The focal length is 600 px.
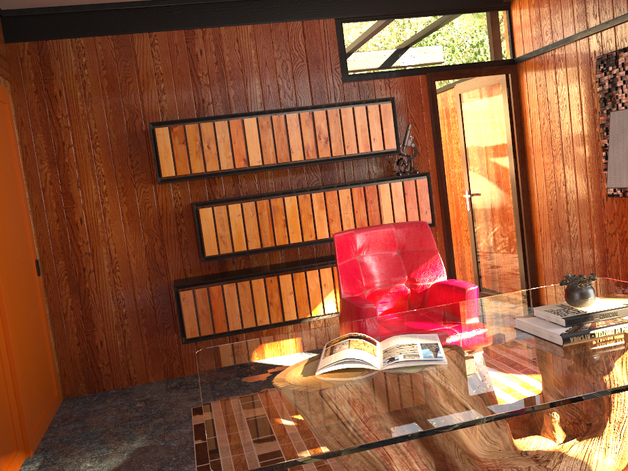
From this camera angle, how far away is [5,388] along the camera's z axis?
3026 millimetres

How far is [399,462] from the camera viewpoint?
74.9 inches

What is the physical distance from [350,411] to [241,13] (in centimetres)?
329

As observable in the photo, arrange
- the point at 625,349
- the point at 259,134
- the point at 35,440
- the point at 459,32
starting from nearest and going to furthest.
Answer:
1. the point at 625,349
2. the point at 35,440
3. the point at 259,134
4. the point at 459,32

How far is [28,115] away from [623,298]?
3.58 m

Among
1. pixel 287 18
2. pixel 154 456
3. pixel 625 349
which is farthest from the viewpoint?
pixel 287 18

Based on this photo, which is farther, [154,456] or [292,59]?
[292,59]

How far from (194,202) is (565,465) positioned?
285 cm

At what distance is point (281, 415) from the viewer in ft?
5.42

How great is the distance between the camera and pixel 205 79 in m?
4.14

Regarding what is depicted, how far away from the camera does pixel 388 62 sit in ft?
14.6

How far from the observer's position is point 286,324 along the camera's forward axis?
4.07 meters

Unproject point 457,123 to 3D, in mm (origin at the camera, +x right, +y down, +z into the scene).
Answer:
(1359, -1064, 5722)

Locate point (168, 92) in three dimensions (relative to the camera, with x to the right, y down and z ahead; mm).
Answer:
(-992, -974, 4086)

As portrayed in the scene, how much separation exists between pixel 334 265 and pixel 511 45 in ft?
7.31

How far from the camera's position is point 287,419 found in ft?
5.33

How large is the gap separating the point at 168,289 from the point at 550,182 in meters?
2.87

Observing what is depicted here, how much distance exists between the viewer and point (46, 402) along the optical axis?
3.66 meters

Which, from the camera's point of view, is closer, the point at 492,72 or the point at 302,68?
the point at 302,68

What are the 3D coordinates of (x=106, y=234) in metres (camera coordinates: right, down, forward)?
(-1.40, -0.01, 4.06)

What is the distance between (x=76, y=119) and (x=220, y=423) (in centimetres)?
296

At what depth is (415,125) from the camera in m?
4.50

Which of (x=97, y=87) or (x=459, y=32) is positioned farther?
(x=459, y=32)
